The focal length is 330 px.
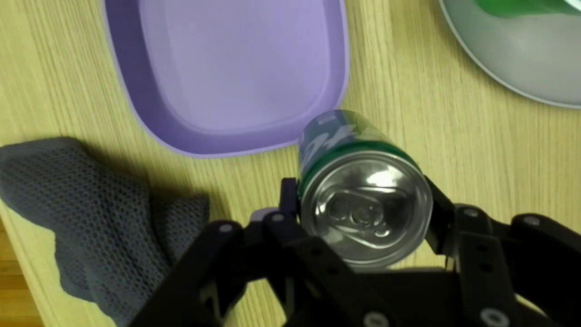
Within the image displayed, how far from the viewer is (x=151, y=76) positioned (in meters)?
0.282

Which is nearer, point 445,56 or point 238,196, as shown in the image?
point 445,56

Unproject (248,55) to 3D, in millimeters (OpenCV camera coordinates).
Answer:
(-38, -91, 281)

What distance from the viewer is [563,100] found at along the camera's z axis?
268 mm

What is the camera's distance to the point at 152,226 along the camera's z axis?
0.889 ft

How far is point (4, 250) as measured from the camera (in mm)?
1237

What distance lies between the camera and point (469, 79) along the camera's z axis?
27.2 centimetres

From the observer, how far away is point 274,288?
123mm

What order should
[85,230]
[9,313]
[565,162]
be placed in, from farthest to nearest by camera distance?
[9,313], [565,162], [85,230]

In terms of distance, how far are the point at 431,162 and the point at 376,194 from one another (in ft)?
0.574

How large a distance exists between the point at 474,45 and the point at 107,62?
30.5cm

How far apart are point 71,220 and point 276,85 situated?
19.6 centimetres

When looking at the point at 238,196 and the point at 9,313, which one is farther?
the point at 9,313

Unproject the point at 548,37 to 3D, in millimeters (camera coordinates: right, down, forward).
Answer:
(201, -100, 262)

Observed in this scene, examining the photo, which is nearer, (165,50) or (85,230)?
(85,230)

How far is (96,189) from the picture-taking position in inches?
10.45

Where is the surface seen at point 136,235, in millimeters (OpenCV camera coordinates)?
(-123, 57, 262)

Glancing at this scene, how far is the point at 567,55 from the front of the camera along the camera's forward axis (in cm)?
26.3

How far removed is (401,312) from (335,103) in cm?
20.7

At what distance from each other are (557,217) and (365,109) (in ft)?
0.637

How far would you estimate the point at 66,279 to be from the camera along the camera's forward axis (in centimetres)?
30.6

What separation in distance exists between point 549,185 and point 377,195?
238 mm

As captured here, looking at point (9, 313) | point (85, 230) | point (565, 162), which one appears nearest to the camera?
point (85, 230)
